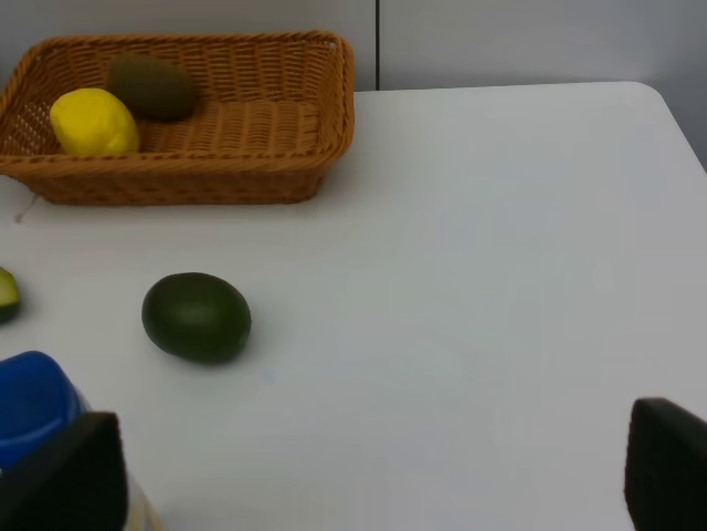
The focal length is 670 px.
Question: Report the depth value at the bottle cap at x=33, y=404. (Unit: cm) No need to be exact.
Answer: The camera is 25 cm from the bottle cap at x=33, y=404.

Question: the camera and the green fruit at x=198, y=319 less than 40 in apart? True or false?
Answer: True

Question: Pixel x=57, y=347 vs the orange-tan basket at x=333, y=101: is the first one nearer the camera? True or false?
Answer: True

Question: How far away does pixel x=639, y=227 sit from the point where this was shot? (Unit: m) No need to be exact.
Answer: About 0.54 m from the camera.

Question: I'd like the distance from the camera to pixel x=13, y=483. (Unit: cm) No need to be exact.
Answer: Close to 9 cm.

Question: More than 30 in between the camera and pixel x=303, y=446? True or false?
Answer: False

